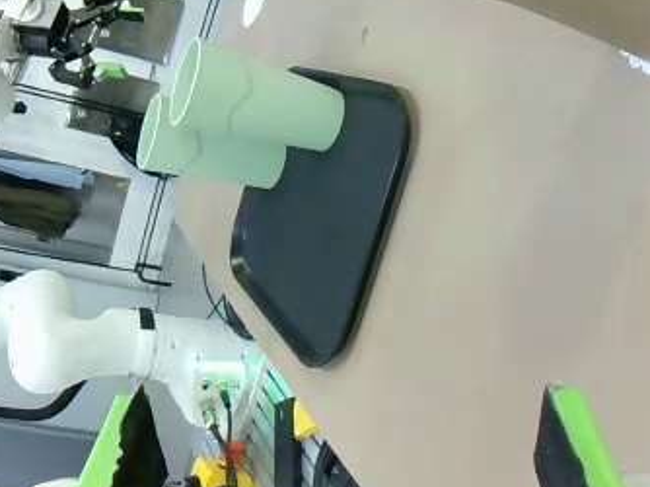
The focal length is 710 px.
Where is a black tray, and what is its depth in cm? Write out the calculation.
Position in the image: (306, 236)
Edge pixels: (278, 329), (357, 79)
Span in the image = sqrt((357 - 278)**2 + (329 - 79)**2) = 262 px
True span ~ 26.3 cm
Depth = focal length * true span / span in the image = 710 * 26.3 / 262 = 71.3 cm
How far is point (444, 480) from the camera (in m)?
0.452
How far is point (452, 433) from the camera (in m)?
0.457
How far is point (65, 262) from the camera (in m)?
4.296
